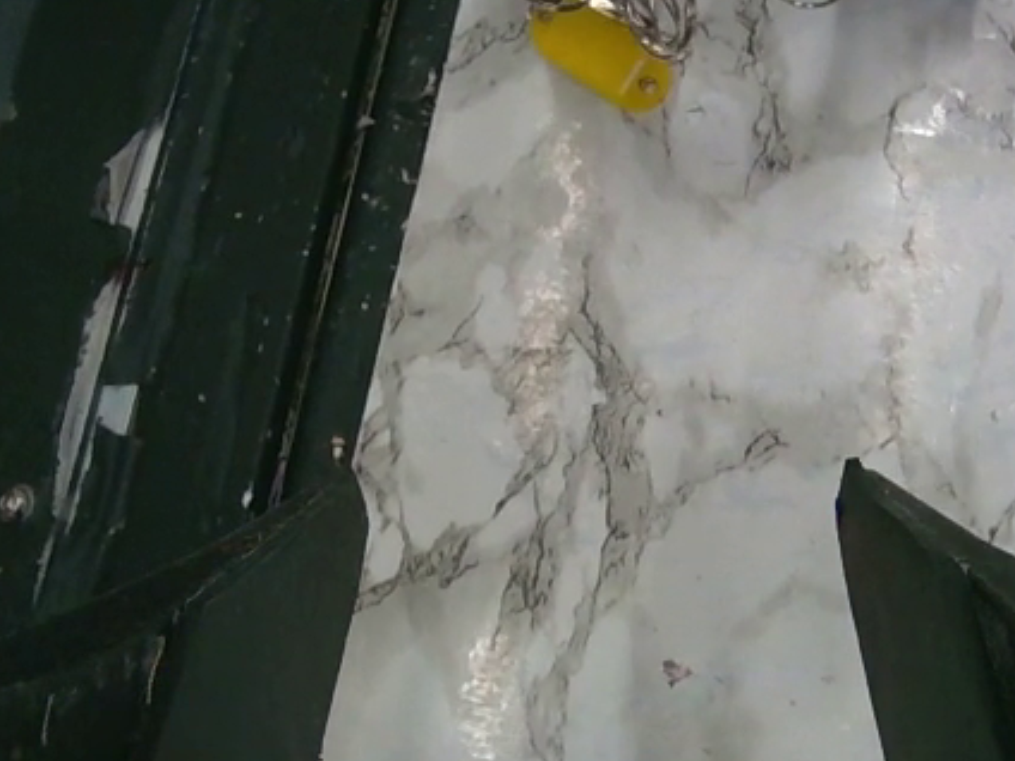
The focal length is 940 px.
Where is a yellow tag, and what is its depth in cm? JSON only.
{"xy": [585, 41], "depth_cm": 28.1}
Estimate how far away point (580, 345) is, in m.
0.288
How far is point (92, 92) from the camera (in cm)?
32.3
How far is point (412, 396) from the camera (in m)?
0.291
